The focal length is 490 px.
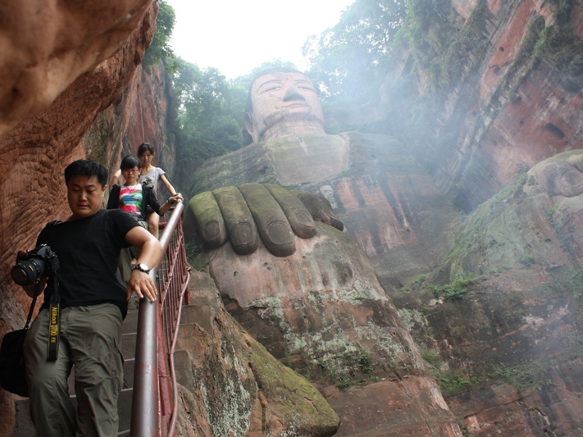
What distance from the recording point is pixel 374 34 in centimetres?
2730

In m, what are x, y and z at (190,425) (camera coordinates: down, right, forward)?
(1.25, -0.61, 2.95)

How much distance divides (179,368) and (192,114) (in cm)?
2211

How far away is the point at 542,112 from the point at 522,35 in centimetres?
248

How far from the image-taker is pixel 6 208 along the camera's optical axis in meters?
3.25

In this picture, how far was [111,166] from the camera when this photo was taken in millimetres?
7166

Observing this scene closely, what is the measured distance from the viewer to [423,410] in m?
6.70

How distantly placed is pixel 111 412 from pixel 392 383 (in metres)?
5.69

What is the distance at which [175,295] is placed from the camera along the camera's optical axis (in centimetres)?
371

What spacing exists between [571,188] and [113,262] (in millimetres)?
10232

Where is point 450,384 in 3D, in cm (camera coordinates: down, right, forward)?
(303, 291, 881)

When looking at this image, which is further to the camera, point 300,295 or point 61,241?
point 300,295

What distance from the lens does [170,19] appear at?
13.5 meters

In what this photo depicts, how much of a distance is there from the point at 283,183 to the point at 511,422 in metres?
10.7

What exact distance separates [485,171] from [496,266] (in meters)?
6.48

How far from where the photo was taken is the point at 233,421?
3.67 m

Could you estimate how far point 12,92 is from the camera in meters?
1.49

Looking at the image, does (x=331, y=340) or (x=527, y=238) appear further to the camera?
(x=527, y=238)

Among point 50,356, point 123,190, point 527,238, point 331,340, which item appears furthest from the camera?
point 527,238

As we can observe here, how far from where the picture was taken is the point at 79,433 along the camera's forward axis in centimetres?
197

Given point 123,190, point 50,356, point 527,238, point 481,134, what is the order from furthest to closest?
point 481,134 → point 527,238 → point 123,190 → point 50,356

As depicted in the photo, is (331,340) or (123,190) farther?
(331,340)

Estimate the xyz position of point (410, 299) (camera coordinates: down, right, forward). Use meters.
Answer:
(1.69, 2.47, 10.04)
